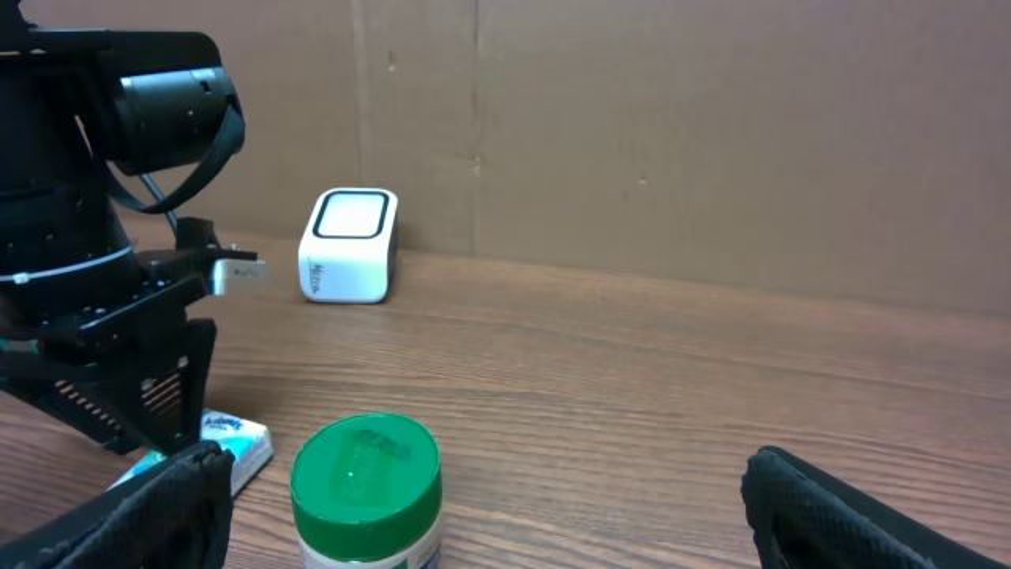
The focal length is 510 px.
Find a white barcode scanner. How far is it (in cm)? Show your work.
Position in the image: (349, 237)
Edge pixels: (300, 245), (395, 245)
Size in pixels = 395 − 300 = 95 px
Physical size ≈ 9.3 cm
Distance = focal length × physical size / size in pixels = 510 × 9.3 / 95 = 49.9 cm
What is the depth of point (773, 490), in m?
0.09
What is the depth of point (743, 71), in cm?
51.3
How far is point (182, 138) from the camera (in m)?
0.26
